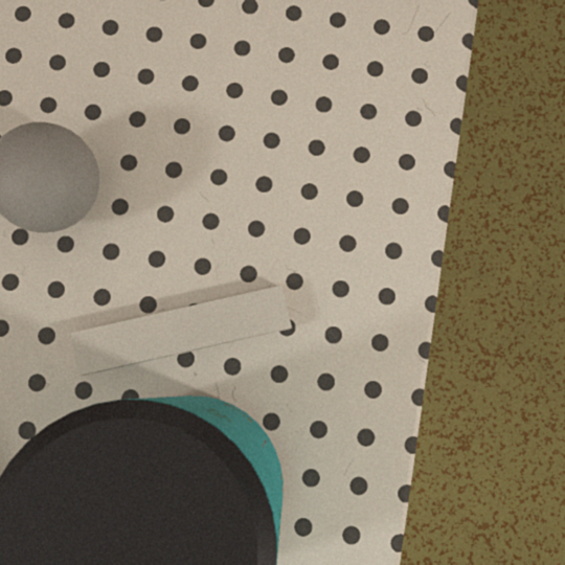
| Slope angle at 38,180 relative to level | 22 degrees |
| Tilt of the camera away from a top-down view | 8 degrees |
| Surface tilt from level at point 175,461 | 0 degrees |
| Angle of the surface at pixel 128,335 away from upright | 90 degrees |
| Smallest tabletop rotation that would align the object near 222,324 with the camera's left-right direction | 13 degrees |
